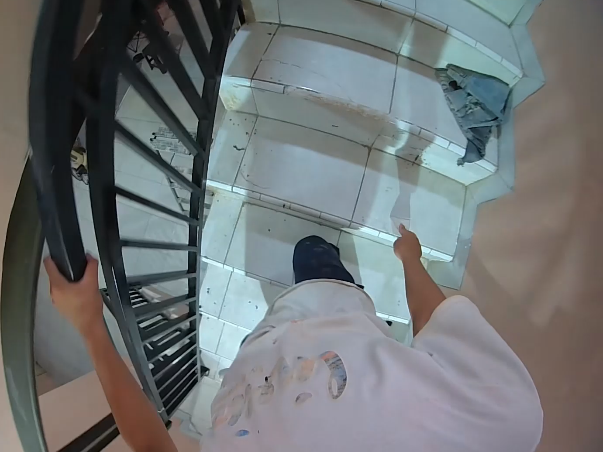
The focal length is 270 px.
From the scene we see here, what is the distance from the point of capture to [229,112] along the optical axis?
87.5 centimetres

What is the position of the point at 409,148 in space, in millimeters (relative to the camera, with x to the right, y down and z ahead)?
(347, -245, 782)

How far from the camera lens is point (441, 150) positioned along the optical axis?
71.3 centimetres

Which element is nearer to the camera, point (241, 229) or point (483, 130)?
point (483, 130)

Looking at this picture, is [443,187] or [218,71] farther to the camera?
[443,187]

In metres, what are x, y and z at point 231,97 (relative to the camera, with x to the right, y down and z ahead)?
(-0.219, -0.421, 0.787)

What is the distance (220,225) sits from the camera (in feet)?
3.392

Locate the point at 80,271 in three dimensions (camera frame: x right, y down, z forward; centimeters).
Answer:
(-33.1, 6.6, 29.9)

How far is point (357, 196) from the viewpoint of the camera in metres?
0.845

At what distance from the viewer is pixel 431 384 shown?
7.35 inches

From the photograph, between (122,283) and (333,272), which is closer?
(122,283)

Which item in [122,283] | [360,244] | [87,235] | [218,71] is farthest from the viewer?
[360,244]

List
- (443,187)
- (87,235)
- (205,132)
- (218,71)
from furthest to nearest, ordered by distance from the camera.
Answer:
1. (443,187)
2. (205,132)
3. (218,71)
4. (87,235)

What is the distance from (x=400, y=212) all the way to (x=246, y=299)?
75.8cm

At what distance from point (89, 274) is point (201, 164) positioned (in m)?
0.465

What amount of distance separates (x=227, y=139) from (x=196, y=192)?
0.244 meters

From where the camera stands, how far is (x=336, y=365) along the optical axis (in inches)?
9.92

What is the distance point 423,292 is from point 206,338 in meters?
1.238

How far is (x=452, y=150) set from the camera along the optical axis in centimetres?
68.8

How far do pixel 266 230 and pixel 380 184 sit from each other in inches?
18.01

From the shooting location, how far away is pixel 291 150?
85.8cm

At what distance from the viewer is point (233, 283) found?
3.876ft

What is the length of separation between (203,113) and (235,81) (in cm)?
16.3
